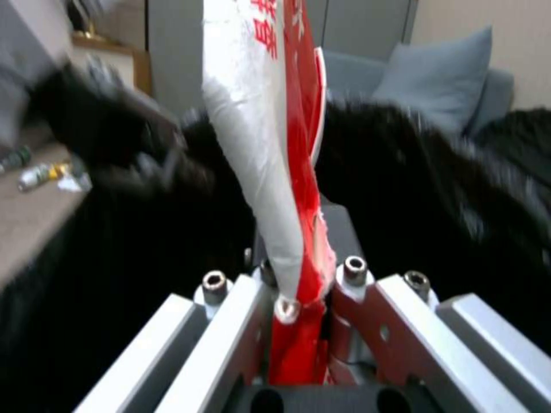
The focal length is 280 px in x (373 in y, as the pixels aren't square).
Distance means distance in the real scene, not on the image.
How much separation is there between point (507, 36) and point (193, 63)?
1.551m

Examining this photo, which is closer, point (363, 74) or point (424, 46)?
point (424, 46)

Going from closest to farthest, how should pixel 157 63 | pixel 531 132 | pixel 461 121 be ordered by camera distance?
1. pixel 531 132
2. pixel 461 121
3. pixel 157 63

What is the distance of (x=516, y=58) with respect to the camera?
43.52 inches

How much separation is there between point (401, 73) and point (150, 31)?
1400 mm

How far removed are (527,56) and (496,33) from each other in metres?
0.179

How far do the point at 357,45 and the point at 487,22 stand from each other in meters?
0.720

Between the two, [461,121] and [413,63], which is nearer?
[461,121]

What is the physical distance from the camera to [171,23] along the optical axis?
1.606 metres

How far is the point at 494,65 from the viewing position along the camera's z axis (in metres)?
1.194

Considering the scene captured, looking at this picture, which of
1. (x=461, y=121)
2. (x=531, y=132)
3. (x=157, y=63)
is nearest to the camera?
(x=531, y=132)

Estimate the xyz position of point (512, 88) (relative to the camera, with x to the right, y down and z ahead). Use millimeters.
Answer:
(923, -357, 1091)

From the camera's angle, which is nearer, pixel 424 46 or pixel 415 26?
pixel 424 46

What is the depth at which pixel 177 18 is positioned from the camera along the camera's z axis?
5.260 feet

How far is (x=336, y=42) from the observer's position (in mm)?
1789

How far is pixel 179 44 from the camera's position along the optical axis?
5.390 feet

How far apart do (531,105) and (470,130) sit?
20.0 centimetres

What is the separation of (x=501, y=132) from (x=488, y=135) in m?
0.040

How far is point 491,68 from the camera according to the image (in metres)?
1.088

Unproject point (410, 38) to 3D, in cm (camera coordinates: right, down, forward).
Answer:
(86.6, -83.8, 181.6)

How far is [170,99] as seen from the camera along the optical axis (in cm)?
172.6

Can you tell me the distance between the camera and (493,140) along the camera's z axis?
3.154 ft

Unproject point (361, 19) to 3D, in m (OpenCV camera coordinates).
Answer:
(0.537, -0.907, 1.771)
